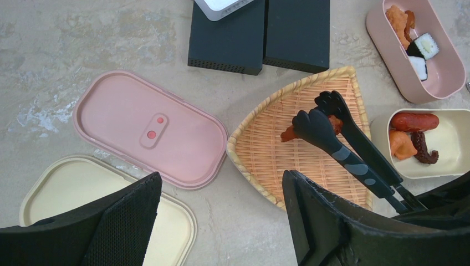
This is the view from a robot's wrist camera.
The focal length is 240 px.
If I tell the robot to shift its gripper leftward in the camera frame, will that help it reach the pink lid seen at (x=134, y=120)?

yes

Moving the pink lid which way, left or right, would make it more off-centre in the picture?

left

